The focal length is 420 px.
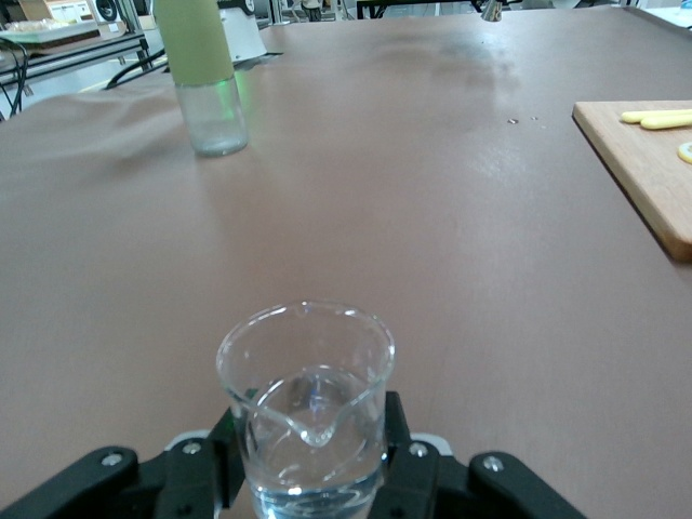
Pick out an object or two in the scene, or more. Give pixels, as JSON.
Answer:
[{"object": "glass beaker", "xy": [306, 403]}]

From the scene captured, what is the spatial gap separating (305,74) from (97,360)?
29.01 inches

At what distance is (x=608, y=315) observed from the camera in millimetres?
256

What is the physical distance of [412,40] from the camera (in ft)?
3.469

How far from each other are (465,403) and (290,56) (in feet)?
3.269

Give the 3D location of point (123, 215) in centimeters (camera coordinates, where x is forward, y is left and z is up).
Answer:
(40.8, 22.1, 4.5)

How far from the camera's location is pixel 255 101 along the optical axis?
0.712 metres

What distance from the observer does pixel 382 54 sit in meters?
0.947

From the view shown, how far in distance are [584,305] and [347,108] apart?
475 millimetres

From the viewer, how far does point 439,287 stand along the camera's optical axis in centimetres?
28.9

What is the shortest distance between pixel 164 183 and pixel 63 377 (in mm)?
269

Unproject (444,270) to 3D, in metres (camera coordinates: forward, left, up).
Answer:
(0.303, -0.070, -0.007)

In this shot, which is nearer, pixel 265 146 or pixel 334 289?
pixel 334 289

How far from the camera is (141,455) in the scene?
0.203 meters

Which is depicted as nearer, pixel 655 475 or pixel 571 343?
pixel 655 475

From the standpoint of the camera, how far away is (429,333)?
25.5 centimetres

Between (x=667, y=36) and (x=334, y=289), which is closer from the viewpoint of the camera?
(x=334, y=289)

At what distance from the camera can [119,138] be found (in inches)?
23.66
